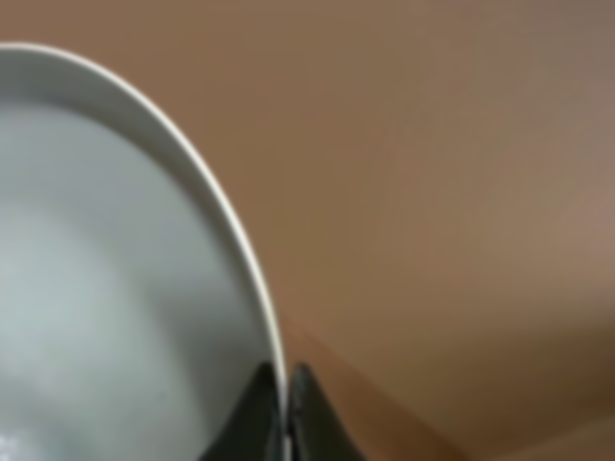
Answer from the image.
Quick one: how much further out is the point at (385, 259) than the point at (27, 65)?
0.512 meters
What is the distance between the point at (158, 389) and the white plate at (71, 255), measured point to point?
0.049 meters
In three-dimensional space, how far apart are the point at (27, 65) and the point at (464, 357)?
0.761 meters
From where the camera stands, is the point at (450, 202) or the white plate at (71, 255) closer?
the white plate at (71, 255)
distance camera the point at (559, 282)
0.631 meters
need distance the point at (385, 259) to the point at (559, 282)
0.260 meters
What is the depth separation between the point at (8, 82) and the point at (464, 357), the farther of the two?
0.620 meters
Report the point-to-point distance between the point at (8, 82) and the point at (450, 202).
0.527 meters
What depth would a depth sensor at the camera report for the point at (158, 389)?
0.119 meters
